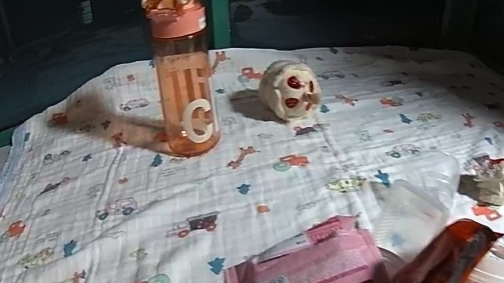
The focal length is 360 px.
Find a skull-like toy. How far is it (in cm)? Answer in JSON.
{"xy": [288, 89], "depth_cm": 49.8}
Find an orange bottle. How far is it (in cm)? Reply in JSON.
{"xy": [173, 12], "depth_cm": 34.0}
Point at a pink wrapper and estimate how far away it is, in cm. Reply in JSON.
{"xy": [330, 262], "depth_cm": 28.1}
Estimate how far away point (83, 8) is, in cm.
48.9
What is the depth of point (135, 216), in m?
0.368
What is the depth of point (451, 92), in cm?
65.1
